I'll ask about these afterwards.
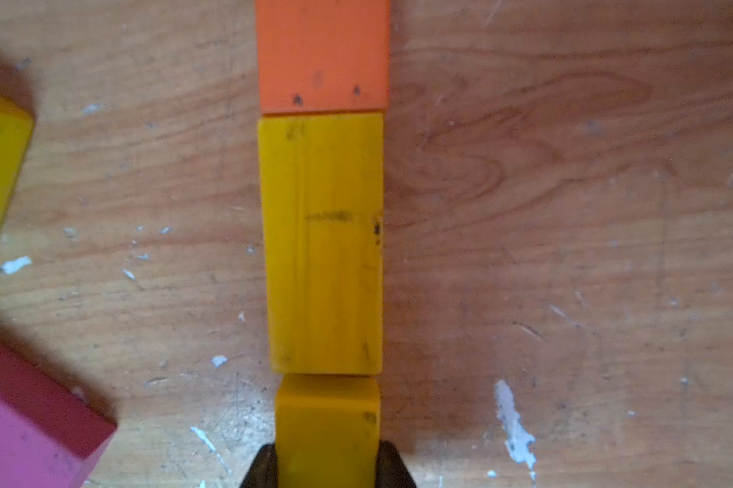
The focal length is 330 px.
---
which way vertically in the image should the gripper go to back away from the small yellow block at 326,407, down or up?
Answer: down
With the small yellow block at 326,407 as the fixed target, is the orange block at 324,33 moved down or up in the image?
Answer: down
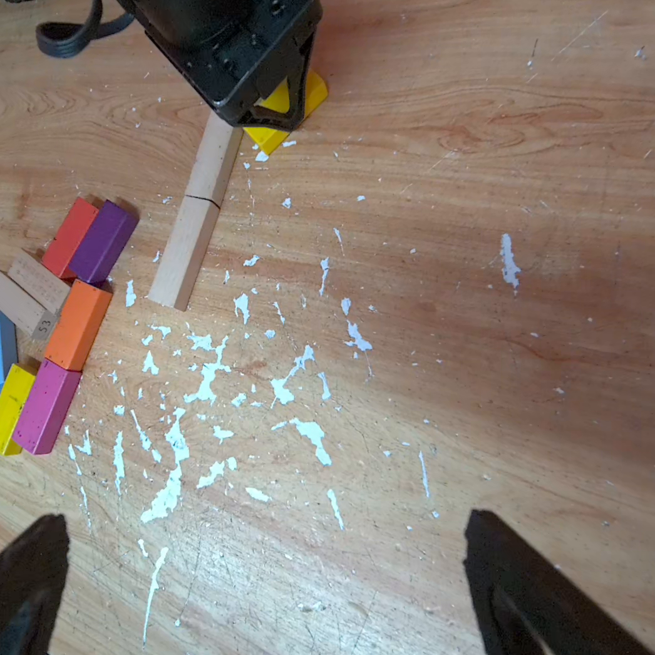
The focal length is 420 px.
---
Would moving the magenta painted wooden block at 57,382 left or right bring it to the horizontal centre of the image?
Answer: right
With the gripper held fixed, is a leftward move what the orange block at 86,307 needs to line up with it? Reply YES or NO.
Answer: NO
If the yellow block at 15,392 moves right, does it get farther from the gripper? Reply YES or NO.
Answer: NO
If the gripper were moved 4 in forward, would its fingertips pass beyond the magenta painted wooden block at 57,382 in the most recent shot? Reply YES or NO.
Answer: NO
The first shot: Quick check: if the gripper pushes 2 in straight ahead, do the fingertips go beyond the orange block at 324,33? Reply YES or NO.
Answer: YES
